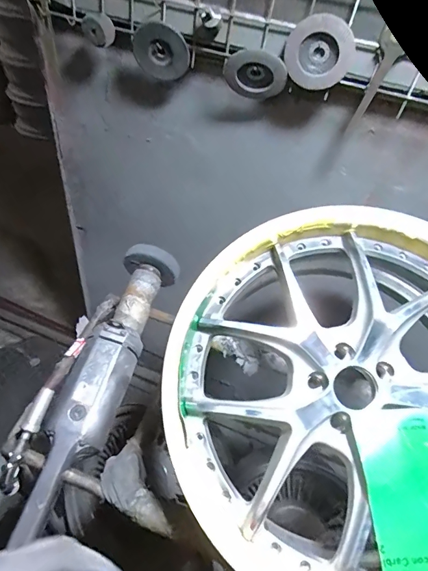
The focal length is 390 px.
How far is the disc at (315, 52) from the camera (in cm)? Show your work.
Endpoints: (319, 13), (319, 91)
Real size: about 11.5 cm
Size in pixels = 91 - 13 = 78 px
Depth = focal length * real size / size in pixels = 390 * 11.5 / 78 = 57.5 cm
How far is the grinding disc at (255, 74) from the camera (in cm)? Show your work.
Endpoints: (223, 73), (287, 73)
Real size: about 10.4 cm
Size in pixels = 287 - 223 = 64 px
Depth = focal length * real size / size in pixels = 390 * 10.4 / 64 = 63.4 cm
